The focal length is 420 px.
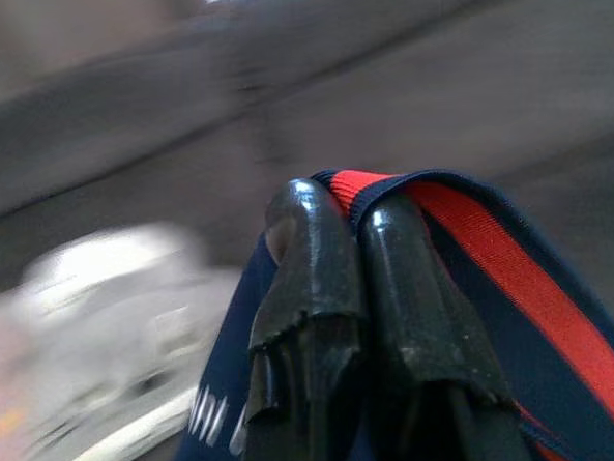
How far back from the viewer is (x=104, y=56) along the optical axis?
2.679ft

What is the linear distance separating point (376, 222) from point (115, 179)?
2.852 feet

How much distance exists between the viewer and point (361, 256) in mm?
69

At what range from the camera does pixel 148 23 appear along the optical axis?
0.882 metres

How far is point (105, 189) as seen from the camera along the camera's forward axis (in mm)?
845

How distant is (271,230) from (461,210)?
0.044m

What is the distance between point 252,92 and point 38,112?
43.0 cm

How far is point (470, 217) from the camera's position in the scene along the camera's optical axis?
0.096 metres

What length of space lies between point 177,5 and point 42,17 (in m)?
0.290

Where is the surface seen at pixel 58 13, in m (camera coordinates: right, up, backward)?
(-0.526, 0.458, -0.875)

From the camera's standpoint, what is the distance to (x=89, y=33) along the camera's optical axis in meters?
0.905

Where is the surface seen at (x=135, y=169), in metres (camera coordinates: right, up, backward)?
(-0.342, 0.122, -0.829)

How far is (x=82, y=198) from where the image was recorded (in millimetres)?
854

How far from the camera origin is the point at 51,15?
87.6cm

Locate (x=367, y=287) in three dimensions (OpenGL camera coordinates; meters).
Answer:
(0.009, -0.009, -0.064)

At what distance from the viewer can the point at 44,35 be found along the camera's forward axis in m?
0.890

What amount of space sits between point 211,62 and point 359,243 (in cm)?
80.7
